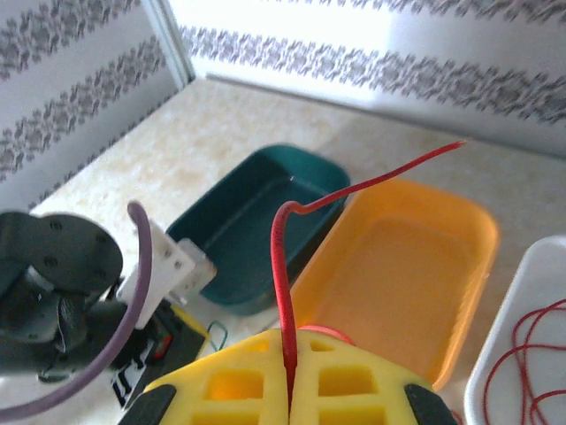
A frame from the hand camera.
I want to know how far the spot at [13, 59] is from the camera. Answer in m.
Estimated at 0.577 metres.
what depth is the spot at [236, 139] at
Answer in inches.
Its depth is about 25.6 inches.
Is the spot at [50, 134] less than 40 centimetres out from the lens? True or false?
false
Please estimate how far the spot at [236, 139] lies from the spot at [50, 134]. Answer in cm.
About 36.1 centimetres, straight-line.
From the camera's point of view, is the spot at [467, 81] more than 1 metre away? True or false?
false
